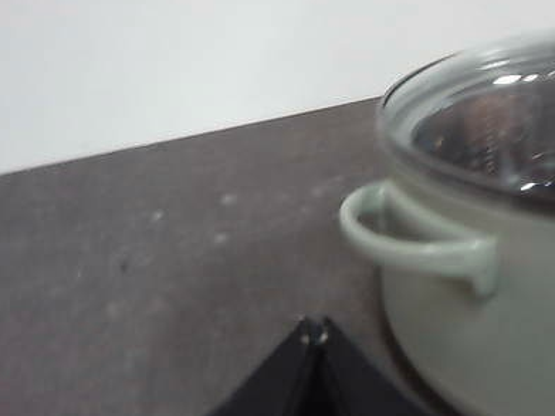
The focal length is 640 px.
How big is the depth gap between the surface at [61, 33] and the surface at [234, 324] (m)? Number only. Answer: 0.276
Assess if the surface at [338, 402] is at a larger distance from the camera than the surface at [63, 131]. (yes/no) Answer: No.
Is the surface at [469, 219] less than 0.3 m from the camera? (yes/no) Answer: Yes.
What depth would a depth sensor at the camera report for the surface at [507, 12] (m)? Number only. Answer: 0.769
does the surface at [240, 101] exceed 2 m in distance from the camera
(yes/no) Answer: No.
So how far is the surface at [338, 402] from the surface at [63, 131] (m)? Number only. Answer: 0.697
What is the Euclidean distance between the surface at [234, 324] and the surface at [469, 219] (m)? Number only. Answer: 0.217
